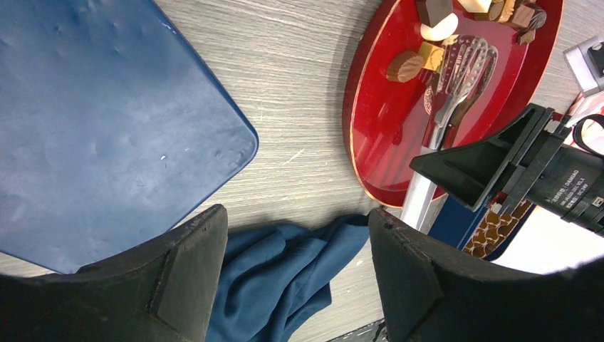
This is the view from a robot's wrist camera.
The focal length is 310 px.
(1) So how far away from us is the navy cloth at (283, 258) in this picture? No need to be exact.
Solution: About 0.32 meters.
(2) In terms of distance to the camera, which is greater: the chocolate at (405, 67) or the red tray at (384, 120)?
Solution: The red tray is the farther one.
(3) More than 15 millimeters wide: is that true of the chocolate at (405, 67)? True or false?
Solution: true
